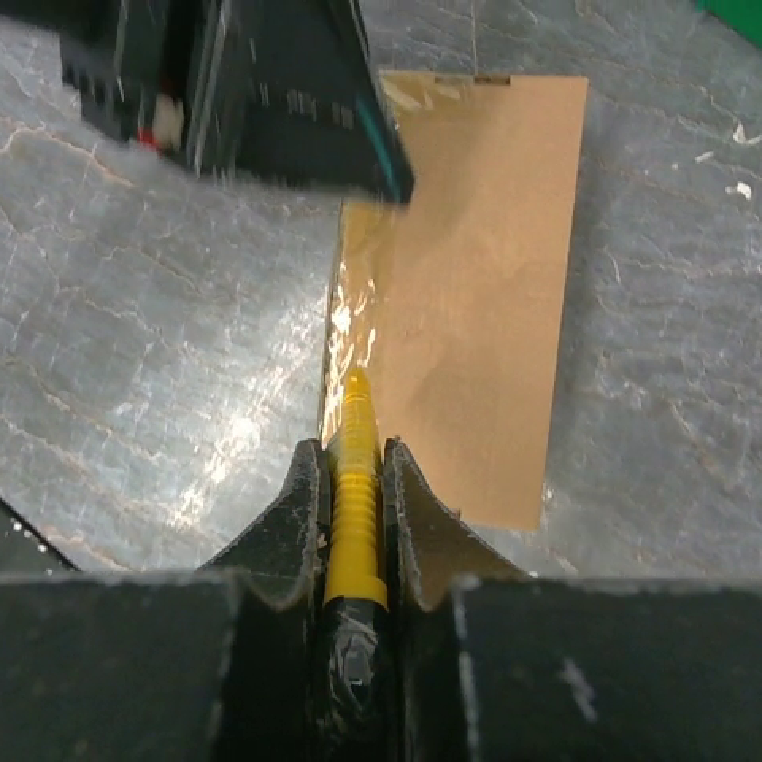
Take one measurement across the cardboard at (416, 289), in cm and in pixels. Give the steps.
Physical size ≈ 9.2 cm
Opposite edges: (333, 281), (560, 305)
Size in the image = √((560 − 333)² + (305 − 281)²) = 228 px
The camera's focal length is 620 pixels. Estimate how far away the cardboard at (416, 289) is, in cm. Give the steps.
Distance from the camera = focal length × physical size ÷ size in the image = 620 × 9.2 ÷ 228 = 25.0 cm
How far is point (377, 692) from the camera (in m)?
0.08
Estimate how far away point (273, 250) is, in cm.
31.5
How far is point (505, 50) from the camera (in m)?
0.30
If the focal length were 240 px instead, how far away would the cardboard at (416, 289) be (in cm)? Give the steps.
Distance from the camera = focal length × physical size ÷ size in the image = 240 × 9.2 ÷ 228 = 9.7 cm
